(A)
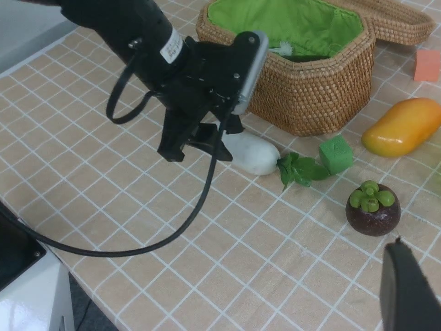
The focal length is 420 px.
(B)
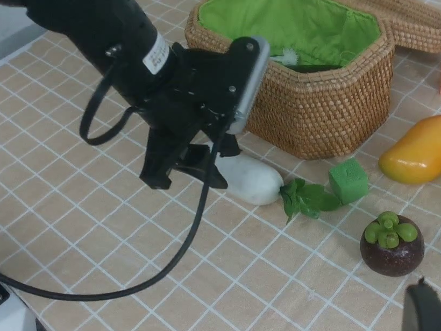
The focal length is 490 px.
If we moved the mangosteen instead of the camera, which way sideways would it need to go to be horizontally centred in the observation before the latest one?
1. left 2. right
1
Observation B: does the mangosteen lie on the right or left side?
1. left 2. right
2
